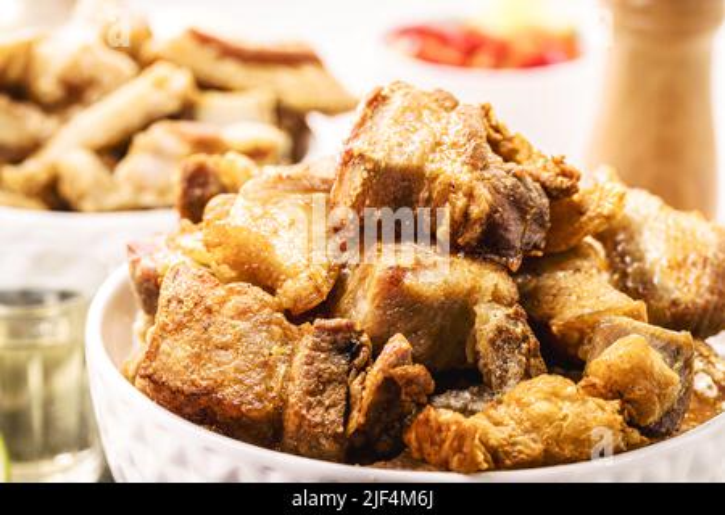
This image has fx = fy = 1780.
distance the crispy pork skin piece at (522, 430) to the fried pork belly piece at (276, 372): 6.7 centimeters
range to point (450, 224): 47.7 centimeters
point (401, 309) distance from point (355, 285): 1.6 centimeters
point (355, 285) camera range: 47.6 centimeters
